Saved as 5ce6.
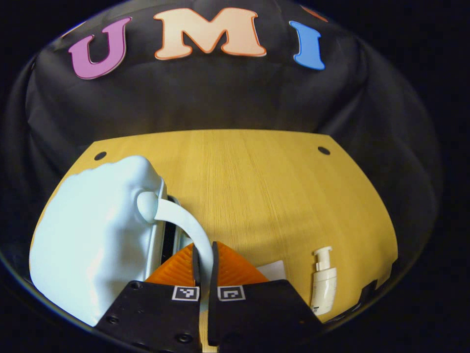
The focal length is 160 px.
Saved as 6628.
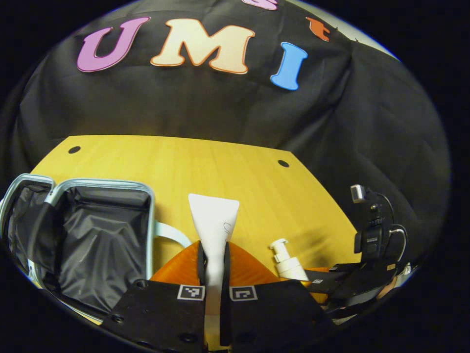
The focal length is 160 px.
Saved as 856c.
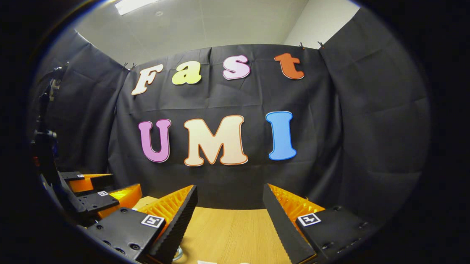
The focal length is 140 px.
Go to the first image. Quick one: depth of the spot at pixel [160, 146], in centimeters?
44 cm
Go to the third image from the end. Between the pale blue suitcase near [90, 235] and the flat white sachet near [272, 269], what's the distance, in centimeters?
25 cm
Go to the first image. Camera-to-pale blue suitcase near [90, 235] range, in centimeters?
8 cm
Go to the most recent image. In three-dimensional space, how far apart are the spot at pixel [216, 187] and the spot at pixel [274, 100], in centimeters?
71 cm
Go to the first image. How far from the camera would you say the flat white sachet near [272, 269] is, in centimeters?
20 cm
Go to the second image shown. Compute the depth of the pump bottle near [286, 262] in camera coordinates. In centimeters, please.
25 cm
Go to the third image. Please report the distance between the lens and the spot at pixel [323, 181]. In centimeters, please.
69 cm
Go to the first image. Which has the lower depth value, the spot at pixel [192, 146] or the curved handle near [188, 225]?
the curved handle near [188, 225]
